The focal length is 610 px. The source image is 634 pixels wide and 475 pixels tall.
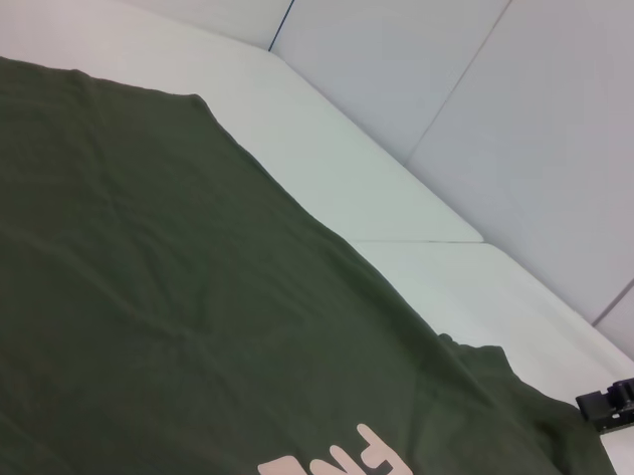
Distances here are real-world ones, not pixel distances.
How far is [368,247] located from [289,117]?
0.321 m

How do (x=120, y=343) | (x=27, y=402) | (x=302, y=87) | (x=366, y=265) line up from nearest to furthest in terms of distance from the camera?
1. (x=27, y=402)
2. (x=120, y=343)
3. (x=366, y=265)
4. (x=302, y=87)

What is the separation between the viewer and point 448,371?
503 millimetres

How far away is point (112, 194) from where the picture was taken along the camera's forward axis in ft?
1.586

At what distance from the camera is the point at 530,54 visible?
89.7 centimetres

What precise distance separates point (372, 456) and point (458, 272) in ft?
1.269

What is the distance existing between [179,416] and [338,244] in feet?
1.008

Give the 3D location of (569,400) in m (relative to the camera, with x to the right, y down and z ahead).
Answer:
(0.243, 0.157, 0.598)

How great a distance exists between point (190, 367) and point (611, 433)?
0.430 metres

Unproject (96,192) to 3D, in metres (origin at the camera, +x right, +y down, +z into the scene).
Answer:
(-0.170, -0.035, 0.474)

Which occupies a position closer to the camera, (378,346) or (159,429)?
(159,429)

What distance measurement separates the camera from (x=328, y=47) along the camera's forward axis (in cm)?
112.7

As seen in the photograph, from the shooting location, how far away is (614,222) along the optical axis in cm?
81.3

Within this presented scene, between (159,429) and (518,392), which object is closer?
(159,429)

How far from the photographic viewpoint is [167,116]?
2.173 ft

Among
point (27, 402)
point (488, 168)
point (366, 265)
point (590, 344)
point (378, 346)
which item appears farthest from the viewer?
point (488, 168)

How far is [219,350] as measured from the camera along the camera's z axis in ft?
1.287

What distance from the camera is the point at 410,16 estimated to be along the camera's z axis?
1.023 metres

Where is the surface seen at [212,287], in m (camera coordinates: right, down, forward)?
(-0.077, 0.037, 0.447)

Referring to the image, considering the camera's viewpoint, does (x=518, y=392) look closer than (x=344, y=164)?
Yes

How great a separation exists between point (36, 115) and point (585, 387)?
1.940ft

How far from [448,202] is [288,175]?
0.350m

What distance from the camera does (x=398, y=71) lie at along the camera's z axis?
1.036 m
